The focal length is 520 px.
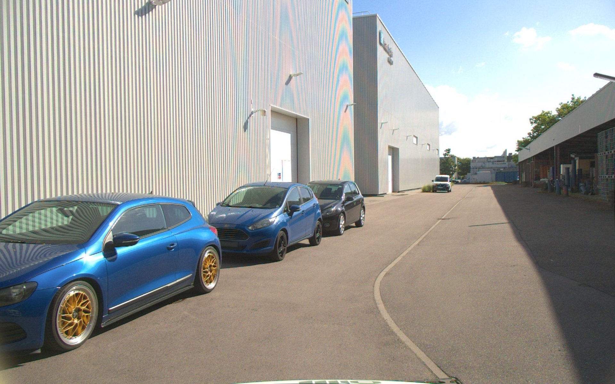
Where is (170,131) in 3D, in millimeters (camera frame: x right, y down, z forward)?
(-4027, -1548, 14705)

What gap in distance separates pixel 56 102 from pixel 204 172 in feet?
19.9

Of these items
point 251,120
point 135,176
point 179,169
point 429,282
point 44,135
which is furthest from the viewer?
point 251,120

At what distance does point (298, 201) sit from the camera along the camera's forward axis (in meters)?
11.7

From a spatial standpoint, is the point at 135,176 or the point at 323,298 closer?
the point at 323,298

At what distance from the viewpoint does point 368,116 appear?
143ft

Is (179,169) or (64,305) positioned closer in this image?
(64,305)

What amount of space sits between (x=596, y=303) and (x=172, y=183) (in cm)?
1153

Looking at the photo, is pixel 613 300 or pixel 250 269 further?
pixel 250 269

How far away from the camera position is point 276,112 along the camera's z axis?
2404cm

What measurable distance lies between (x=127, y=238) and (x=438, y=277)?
4.86 m

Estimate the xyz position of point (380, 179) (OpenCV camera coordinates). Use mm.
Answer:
(5793, -748, 44141)

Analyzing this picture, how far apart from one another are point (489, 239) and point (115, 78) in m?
9.86

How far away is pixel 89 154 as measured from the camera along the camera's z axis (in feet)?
38.1

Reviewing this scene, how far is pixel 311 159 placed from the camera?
87.2ft

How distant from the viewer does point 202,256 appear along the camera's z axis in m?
7.06

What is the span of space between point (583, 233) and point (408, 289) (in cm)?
755

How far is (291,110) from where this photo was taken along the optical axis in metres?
23.8

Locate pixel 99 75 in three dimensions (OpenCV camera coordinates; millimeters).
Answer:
(-4952, -2519, 12022)

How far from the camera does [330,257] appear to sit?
1057 cm

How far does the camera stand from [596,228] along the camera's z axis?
13701 millimetres

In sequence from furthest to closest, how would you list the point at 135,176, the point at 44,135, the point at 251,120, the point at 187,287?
the point at 251,120, the point at 135,176, the point at 44,135, the point at 187,287

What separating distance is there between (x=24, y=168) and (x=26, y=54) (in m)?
2.14
